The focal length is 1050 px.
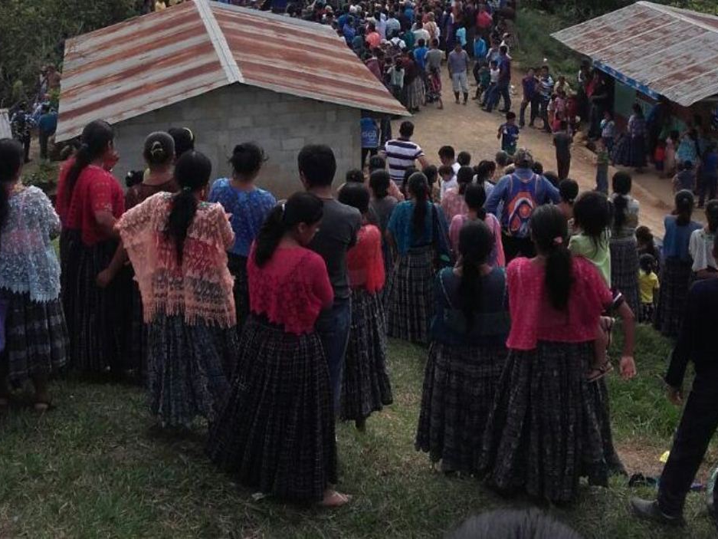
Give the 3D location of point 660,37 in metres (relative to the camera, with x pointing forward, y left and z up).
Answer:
(18.62, -5.33, 4.11)

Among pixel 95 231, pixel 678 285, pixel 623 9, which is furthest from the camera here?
pixel 623 9

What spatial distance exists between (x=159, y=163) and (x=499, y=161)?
5.89 m

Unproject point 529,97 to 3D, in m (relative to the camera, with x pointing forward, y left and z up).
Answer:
(20.35, -3.30, 3.33)

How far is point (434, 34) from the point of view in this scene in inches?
869

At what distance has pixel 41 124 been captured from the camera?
18.5 m

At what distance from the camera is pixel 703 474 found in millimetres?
6633

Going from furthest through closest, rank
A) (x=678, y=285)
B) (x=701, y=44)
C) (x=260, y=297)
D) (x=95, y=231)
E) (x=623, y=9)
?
(x=623, y=9), (x=701, y=44), (x=678, y=285), (x=95, y=231), (x=260, y=297)

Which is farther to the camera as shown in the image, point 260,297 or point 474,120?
point 474,120

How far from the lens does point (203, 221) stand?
5000mm

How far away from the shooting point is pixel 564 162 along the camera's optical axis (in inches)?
653

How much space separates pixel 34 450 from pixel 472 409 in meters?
2.20

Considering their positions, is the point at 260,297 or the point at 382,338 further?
the point at 382,338

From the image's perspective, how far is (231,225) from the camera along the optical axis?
5630 millimetres

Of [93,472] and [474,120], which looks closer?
[93,472]

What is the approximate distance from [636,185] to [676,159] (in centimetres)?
94

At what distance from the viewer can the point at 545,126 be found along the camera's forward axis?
20274 millimetres

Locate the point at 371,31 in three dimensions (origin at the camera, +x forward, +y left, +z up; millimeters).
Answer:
(21207, -248, 4807)

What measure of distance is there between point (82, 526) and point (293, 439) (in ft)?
3.26

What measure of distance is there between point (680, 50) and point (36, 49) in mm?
13325

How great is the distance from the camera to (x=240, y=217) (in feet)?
18.4

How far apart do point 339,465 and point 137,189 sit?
1887 millimetres

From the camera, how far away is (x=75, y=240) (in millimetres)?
5983
